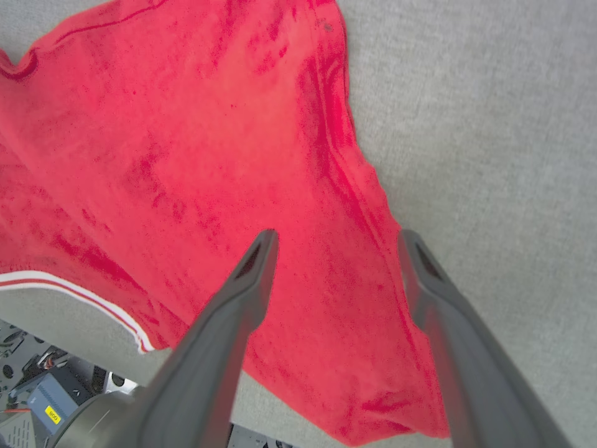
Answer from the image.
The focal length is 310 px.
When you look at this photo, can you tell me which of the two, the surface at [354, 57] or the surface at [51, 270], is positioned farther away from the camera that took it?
The surface at [51, 270].

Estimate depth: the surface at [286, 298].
18.8 cm.

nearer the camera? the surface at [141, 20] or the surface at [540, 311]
The surface at [540, 311].

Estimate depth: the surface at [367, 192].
17.3 cm.

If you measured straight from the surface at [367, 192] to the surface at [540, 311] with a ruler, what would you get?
12.7 cm.

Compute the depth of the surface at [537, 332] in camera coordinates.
16.7 cm.

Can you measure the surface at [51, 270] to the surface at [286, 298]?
17.7 cm.

